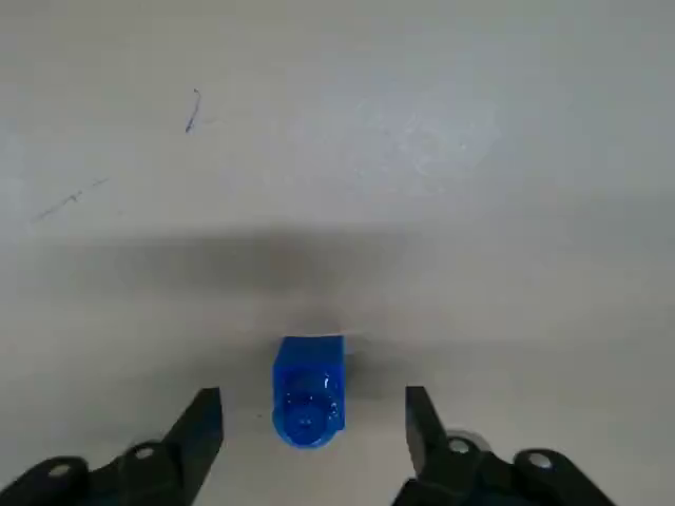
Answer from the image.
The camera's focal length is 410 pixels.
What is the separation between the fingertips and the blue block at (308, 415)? From the fingertips, the distance to the blue block at (308, 415) comes to 7 millimetres.
